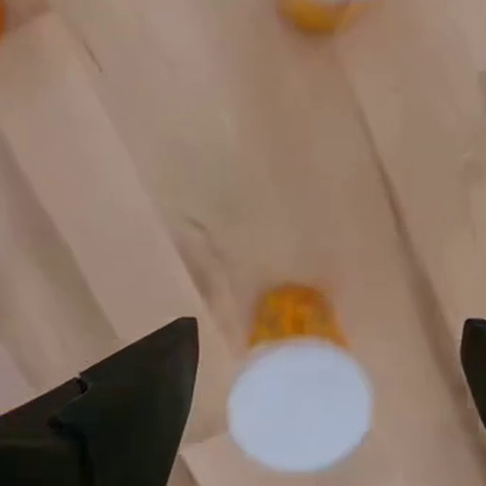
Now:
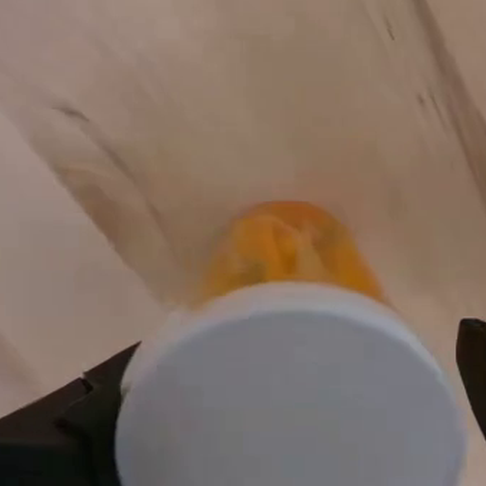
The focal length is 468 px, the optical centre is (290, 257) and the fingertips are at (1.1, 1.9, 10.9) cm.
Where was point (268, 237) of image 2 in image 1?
[290, 308]
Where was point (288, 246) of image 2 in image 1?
[300, 315]
